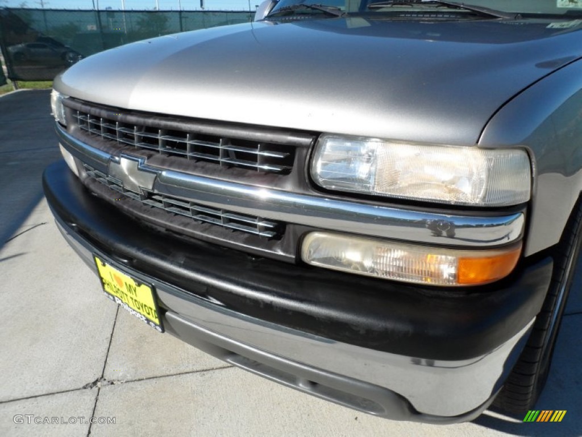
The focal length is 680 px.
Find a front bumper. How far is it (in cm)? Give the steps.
Position in the image: (319, 316)
Opposite edges: (64, 235), (507, 371)
Apparent span = sqrt((507 - 64)**2 + (371 - 235)**2) = 463 px
Real span ~ 115.9 cm
Depth = focal length * real span / apparent span = 680 * 115.9 / 463 = 170.2 cm
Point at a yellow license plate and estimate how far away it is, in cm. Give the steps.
Position in the image: (129, 294)
Opposite edges: (94, 257), (163, 326)
Apparent span = sqrt((163 - 94)**2 + (326 - 257)**2) = 98 px
Real span ~ 30.1 cm
Depth = focal length * real span / apparent span = 680 * 30.1 / 98 = 208.9 cm
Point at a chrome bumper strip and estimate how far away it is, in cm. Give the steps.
Position in the image: (321, 208)
Opposite edges: (63, 145), (516, 239)
Apparent span = sqrt((516 - 63)**2 + (239 - 145)**2) = 463 px
Real span ~ 113.4 cm
Depth = focal length * real span / apparent span = 680 * 113.4 / 463 = 166.5 cm
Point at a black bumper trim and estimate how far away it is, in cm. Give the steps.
Position in the image: (312, 287)
Opposite edges: (53, 210), (514, 333)
Apparent span = sqrt((514 - 53)**2 + (333 - 210)**2) = 477 px
Real span ~ 117.6 cm
Depth = focal length * real span / apparent span = 680 * 117.6 / 477 = 167.6 cm
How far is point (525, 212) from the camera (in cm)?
162.3
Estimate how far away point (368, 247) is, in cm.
167.3
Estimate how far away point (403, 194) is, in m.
1.621
